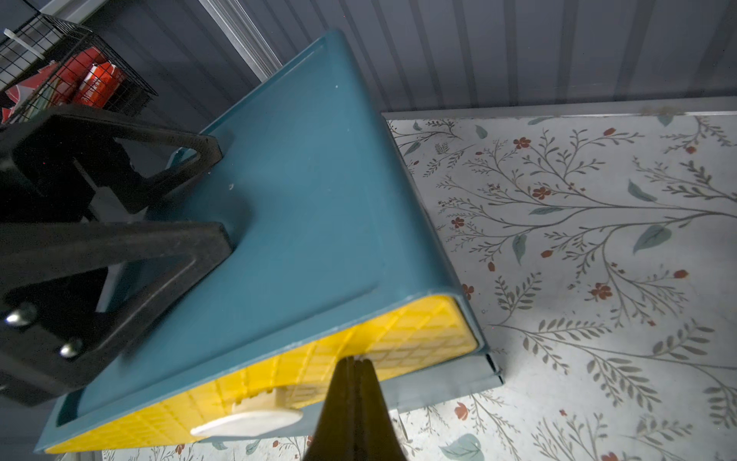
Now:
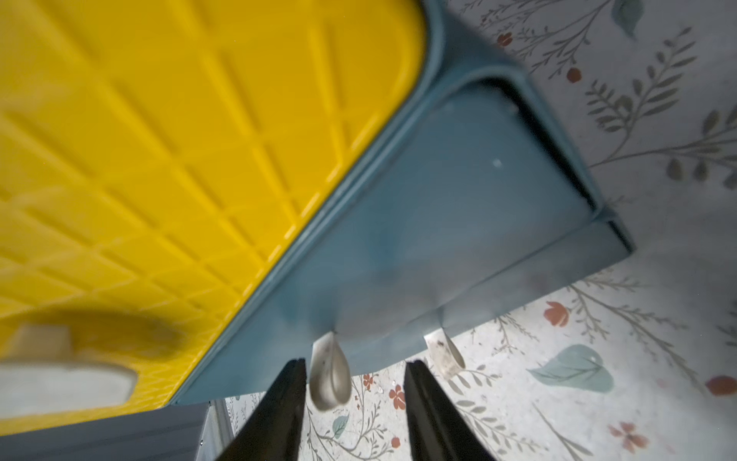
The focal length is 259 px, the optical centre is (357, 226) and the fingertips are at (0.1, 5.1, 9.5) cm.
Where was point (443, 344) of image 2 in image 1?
[396, 421]
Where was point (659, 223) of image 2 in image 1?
[516, 369]
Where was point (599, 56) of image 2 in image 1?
[504, 263]
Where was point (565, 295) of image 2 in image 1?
[468, 400]
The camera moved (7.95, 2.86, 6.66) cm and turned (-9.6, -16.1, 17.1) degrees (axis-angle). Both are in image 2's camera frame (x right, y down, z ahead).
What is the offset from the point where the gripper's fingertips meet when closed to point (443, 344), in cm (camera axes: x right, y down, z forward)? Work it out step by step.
In image 1: (396, 421)
Lens distortion: small
Corrected for the turn = (396, 421) rotated by (9.6, 16.1, -17.1) degrees = (519, 347)
Parallax in x = 519 - 443 = 76 px
Pixels from centre = 519 - 357 = 162 px
Depth = (focal length · move right - pixels from centre · move ahead) / parallax = (259 · 7.95 - 162 · 6.66) / 76 = (2059.05 - 1078.92) / 76 = 980.13 / 76 = 12.9 cm
Right of the camera ≈ 4.3 cm
Down from the camera ≈ 5.5 cm
From the fingertips = (right, down, depth) - fingertips = (4.3, 5.5, 12.9) - (0.1, 5.1, 9.5) = (4.2, 0.4, 3.4) cm
Would closing now pinch that exact spot? no
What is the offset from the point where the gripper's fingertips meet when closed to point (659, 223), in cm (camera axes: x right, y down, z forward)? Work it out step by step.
In image 1: (516, 369)
Lens distortion: small, but non-square pixels can throw off triangulation
Estimated depth ≈ 11.5 cm
Right of the camera = (x - centre x) · depth / focal length = (659 - 357) · 11.5 / 259 = 13.4 cm
Down from the camera = (y - centre y) · depth / focal length = (223 - 226) · 11.5 / 259 = -0.1 cm
From the fingertips = (right, down, depth) - fingertips = (13.4, -0.1, 11.5) - (0.1, 5.1, 9.5) = (13.3, -5.2, 2.0) cm
Would closing now pinch that exact spot? no
